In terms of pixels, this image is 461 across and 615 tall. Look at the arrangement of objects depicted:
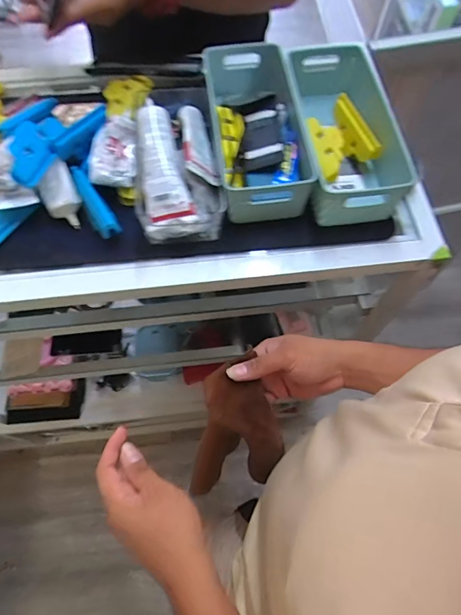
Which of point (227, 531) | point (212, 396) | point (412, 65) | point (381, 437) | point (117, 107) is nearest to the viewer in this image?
point (381, 437)

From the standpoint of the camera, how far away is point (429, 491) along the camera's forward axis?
19.9 centimetres

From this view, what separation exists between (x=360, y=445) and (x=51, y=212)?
418mm

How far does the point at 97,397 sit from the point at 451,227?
148.7cm

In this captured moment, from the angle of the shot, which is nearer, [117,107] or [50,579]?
[117,107]

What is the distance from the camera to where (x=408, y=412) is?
0.260m

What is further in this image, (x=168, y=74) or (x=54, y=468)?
(x=54, y=468)

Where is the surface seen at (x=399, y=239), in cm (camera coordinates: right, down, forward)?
(20.3, -8.2, 48.4)

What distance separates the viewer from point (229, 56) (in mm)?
535

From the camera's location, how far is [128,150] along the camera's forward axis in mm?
496

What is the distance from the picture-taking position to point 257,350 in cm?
47.0

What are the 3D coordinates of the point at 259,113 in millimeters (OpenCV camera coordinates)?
(36, -242, 503)

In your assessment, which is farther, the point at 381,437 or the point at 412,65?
the point at 412,65

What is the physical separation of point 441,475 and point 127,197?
43.1 cm

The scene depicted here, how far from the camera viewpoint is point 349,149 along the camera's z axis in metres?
0.519

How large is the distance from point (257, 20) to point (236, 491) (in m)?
1.242

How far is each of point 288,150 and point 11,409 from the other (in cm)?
104.7

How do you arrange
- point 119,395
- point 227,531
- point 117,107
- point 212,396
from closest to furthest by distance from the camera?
point 212,396 → point 117,107 → point 227,531 → point 119,395

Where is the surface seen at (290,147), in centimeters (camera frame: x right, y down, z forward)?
(7.2, -19.2, 48.3)

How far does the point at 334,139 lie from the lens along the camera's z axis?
1.691 feet

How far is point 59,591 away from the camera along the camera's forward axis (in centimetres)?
123.0

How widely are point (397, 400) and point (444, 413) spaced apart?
0.056m

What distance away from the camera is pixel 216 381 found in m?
0.441
